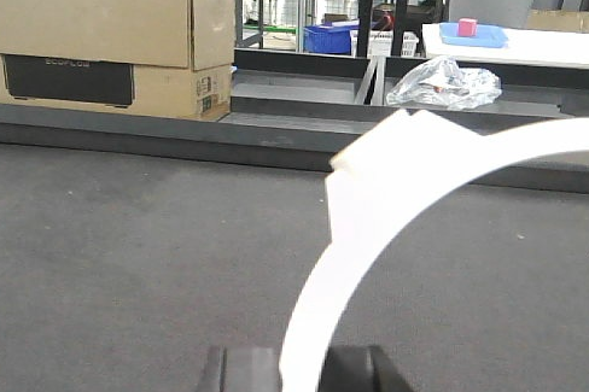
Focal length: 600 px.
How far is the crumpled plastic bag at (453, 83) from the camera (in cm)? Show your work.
True size ~ 28.1 cm
Opposite edges: (401, 79), (501, 87)
Apparent size = sqrt((501 - 401)**2 + (87 - 79)**2) = 100 px
Depth = focal length * true size / apparent size = 600 * 28.1 / 100 = 168.6 cm
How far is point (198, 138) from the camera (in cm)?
104.1
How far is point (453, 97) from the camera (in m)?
1.677
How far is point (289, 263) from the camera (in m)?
0.814
